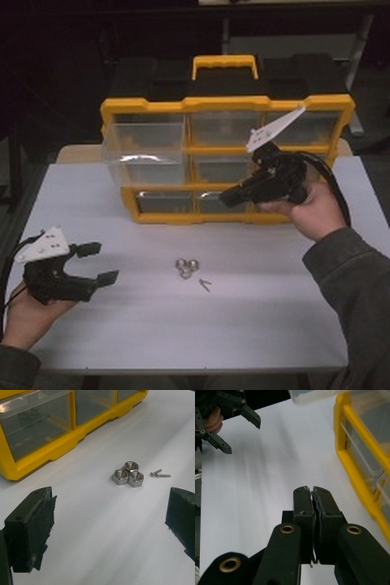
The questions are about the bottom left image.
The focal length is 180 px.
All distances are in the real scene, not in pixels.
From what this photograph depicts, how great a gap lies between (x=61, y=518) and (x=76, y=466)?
0.304 feet

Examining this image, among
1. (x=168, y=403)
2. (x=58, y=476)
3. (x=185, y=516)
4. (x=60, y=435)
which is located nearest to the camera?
(x=185, y=516)

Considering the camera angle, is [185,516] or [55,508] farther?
[55,508]

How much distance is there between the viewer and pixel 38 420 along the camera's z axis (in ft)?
0.768

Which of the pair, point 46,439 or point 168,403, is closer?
point 46,439

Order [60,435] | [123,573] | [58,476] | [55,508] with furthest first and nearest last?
[60,435] → [58,476] → [55,508] → [123,573]

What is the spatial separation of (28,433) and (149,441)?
212 mm

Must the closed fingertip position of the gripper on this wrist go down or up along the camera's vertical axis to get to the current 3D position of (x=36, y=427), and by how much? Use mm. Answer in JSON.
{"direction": "up", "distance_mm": 88}

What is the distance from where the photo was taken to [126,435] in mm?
339

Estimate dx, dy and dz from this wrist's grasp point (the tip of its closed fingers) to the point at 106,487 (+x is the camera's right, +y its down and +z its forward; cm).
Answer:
(0.4, -0.7, 13.6)

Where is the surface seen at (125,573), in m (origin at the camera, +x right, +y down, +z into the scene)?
(0.028, 0.086, 0.177)

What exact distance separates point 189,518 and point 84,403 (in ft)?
0.875

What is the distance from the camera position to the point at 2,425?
19.5cm

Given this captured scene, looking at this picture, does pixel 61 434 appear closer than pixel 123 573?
No

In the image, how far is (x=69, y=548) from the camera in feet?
0.624

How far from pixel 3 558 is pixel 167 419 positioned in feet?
1.380

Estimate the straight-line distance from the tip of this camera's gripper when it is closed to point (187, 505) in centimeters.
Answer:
4.6

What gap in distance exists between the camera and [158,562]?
0.185 m

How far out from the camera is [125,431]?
1.144 ft

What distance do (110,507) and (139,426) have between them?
0.214 meters

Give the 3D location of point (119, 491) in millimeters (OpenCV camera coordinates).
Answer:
(31, 6, 247)

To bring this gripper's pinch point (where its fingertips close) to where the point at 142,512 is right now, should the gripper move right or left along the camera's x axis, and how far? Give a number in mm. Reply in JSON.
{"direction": "right", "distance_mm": 50}

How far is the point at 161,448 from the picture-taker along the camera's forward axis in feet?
1.043

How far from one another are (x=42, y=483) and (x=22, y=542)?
189 millimetres

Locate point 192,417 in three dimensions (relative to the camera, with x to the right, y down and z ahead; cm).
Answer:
(21.8, -16.1, 40.4)

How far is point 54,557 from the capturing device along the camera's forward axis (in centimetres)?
18.3

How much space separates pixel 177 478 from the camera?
270 mm
